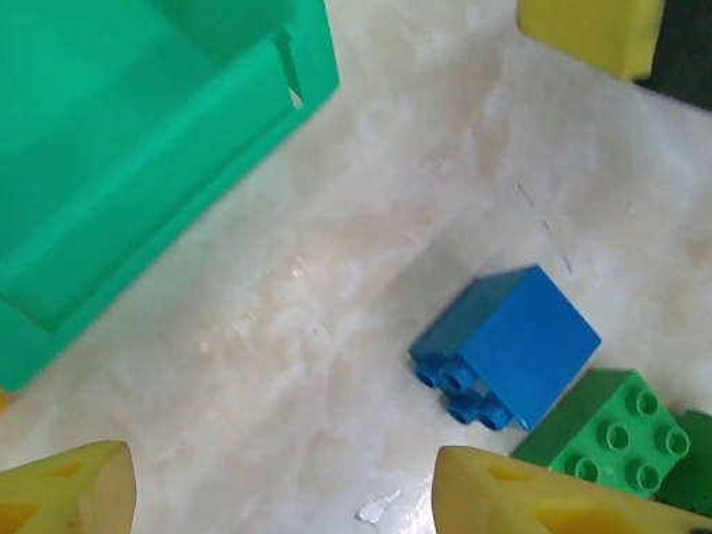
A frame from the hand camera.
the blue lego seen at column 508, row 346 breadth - 5.0 cm
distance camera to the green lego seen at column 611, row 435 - 17.4 cm
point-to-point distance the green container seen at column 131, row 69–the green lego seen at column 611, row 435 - 19.2 cm
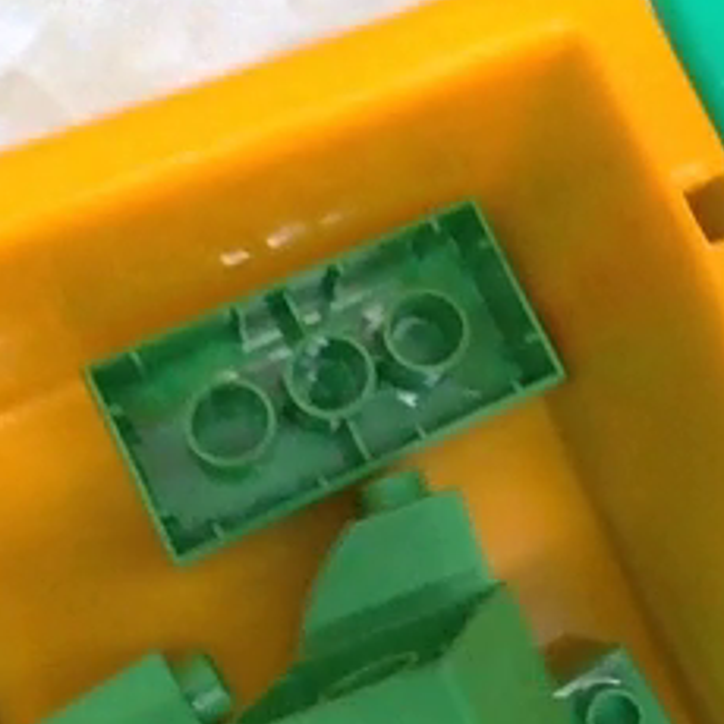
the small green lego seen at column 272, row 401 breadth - 3.0 cm
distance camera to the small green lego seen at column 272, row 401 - 18.3 cm
